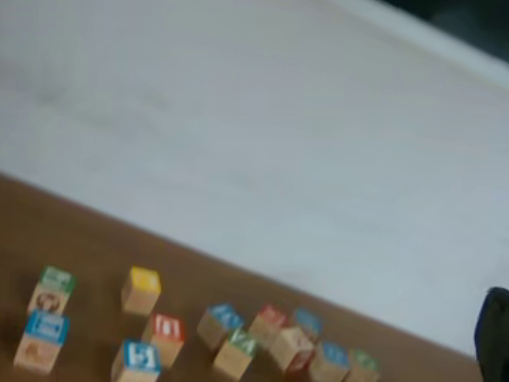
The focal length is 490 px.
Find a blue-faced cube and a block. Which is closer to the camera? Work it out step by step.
Blue-faced cube: at (223, 321), depth ~ 48.6 cm
Block: at (47, 327), depth ~ 37.8 cm
Comparison: 37.8 < 48.6
Closer: block
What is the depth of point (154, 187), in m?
0.632
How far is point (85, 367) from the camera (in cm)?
40.0
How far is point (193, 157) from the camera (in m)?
0.619
